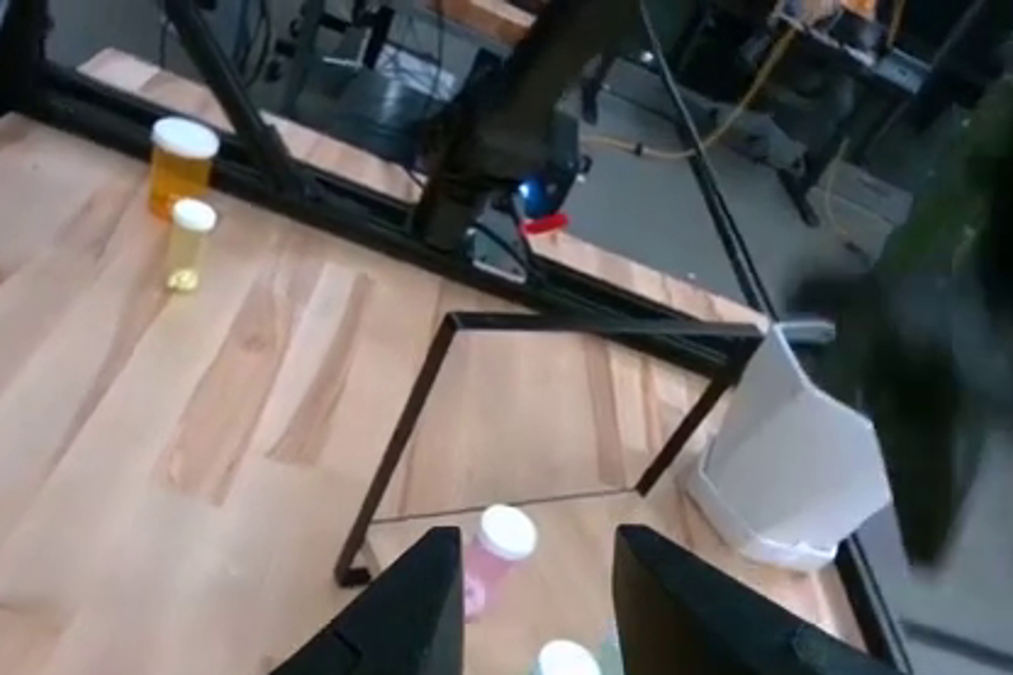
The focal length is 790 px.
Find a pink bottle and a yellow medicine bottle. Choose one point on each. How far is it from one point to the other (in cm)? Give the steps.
Pink bottle: pixel (502, 544), depth ≈ 34.2 cm
Yellow medicine bottle: pixel (183, 142), depth ≈ 56.8 cm
Gap across the image ≈ 34.1 cm
Depth gap = 56.8 − 34.2 = 22.6 cm
Total distance = √(gap across the image² + depth gap²) = √(34.1² + 22.6²) = 40.9 cm
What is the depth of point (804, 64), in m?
3.958
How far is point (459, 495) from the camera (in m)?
0.508
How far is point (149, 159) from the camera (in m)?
0.645
